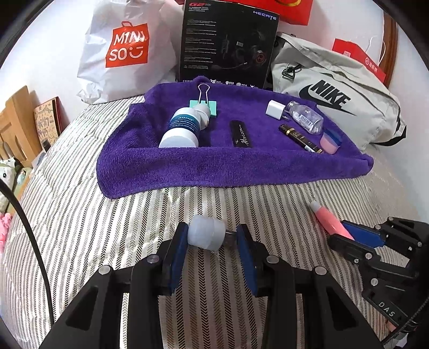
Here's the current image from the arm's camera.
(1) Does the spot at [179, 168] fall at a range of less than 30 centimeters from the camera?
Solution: Yep.
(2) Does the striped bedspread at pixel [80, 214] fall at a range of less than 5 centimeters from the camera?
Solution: Nope.
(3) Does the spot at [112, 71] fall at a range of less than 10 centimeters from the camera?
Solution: Nope.
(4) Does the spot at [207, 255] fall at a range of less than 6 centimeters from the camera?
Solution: Nope.
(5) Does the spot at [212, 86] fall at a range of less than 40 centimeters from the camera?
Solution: Yep.
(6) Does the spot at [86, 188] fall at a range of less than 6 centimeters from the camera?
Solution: Nope.
